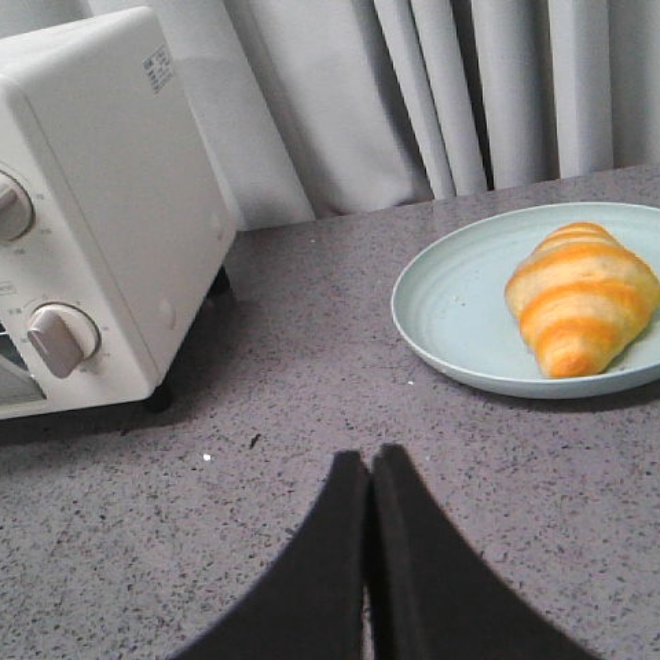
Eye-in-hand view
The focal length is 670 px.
- Report the depth value at the bread @ 583,294.
- 35.5 cm
- how far do the fingers have to go forward to get to the pale blue plate @ 451,316
- 31.1 cm
- Which direction and how far sideways to align the fingertips with the bread @ 583,294?
- 11.2 cm to the right
